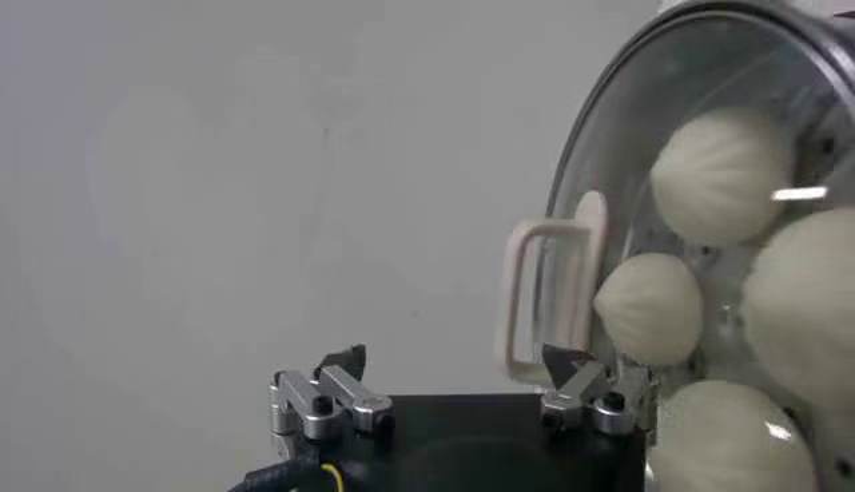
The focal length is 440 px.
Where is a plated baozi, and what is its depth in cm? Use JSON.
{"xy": [726, 163], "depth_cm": 22.2}
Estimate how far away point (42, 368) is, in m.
0.573
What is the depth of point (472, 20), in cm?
57.0
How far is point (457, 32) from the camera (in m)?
0.570
